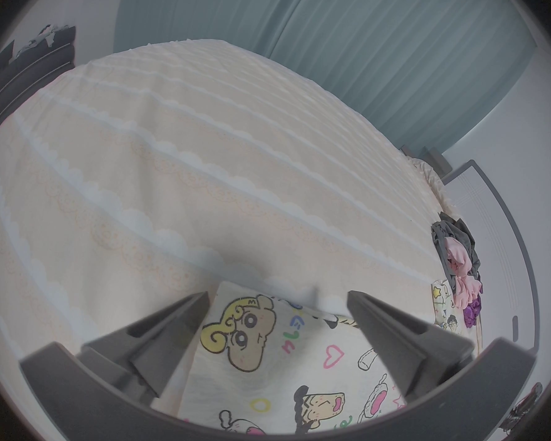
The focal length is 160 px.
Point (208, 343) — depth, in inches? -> 2.8 inches or so.
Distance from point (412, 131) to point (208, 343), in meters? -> I'd say 1.721 meters.
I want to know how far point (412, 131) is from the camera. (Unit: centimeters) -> The camera is 98.6 centimeters from point (412, 131).
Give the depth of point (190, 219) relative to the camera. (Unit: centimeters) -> 11.3 centimeters, roughly.
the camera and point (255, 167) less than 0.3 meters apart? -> yes
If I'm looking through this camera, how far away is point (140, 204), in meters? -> Maybe 0.098 meters.
